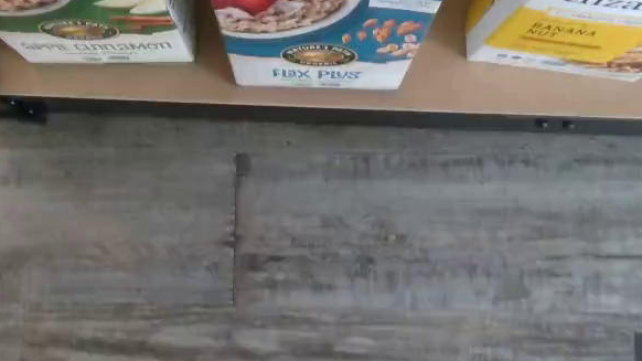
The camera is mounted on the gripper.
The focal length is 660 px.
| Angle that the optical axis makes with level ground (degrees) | 86 degrees |
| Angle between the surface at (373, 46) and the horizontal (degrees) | 82 degrees |
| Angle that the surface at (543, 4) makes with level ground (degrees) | 88 degrees |
